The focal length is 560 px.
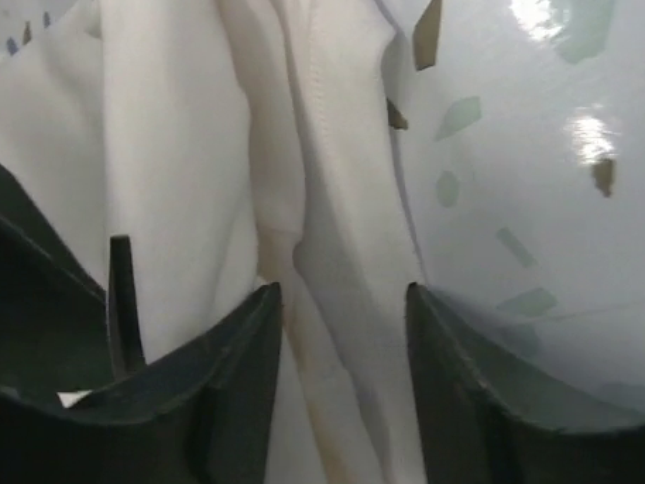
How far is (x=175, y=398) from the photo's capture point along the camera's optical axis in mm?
74

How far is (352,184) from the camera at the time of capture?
14.5 cm

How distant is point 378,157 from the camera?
0.14 metres

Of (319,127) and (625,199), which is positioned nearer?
(625,199)

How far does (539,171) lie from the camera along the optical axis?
117 mm

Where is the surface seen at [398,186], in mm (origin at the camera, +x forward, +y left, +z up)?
(145, -20, 14)

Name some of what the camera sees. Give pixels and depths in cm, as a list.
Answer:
- white shirt [345,364]: 16.6 cm

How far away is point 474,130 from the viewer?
4.96 inches

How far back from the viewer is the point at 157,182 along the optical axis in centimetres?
13.1

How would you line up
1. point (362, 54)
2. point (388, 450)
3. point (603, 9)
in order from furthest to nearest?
point (388, 450)
point (362, 54)
point (603, 9)

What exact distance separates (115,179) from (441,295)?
0.283 ft

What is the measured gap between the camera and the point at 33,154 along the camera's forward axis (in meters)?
0.23

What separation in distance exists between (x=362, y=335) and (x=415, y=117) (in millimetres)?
63

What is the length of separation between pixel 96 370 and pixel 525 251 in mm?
106

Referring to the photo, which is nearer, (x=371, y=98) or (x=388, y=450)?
(x=371, y=98)

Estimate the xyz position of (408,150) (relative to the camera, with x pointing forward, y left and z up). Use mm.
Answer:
(141, -22, 23)

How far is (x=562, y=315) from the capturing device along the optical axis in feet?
0.40

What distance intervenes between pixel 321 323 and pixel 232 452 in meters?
0.08
